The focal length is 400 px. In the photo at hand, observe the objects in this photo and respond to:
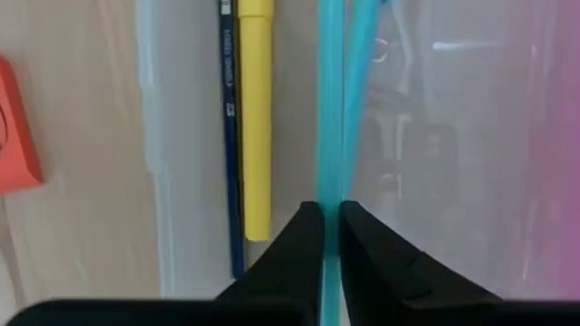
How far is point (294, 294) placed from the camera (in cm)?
5.9

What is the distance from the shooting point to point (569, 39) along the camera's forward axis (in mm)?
138

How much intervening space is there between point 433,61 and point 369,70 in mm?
23

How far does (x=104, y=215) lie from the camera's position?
153 millimetres

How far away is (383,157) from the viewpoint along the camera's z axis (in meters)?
0.148

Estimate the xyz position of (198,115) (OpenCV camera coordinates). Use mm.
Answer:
(-34, -17, 145)

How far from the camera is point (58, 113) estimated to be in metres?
0.145

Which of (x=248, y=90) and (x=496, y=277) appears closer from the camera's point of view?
(x=248, y=90)

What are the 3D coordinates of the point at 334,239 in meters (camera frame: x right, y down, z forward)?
(0.011, 0.019, 0.099)

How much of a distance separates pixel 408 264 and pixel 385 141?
82mm

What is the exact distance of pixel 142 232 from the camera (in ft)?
0.505

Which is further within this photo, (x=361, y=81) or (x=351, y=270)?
(x=361, y=81)

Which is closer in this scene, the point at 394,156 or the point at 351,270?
the point at 351,270

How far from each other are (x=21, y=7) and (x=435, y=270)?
15.7 cm

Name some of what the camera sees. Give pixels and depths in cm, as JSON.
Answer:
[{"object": "dark blue pencil", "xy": [225, 72], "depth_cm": 13.7}, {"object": "yellow pen", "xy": [256, 72], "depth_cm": 13.3}]

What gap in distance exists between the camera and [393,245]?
0.078 m

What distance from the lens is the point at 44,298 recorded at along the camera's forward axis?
15.9cm
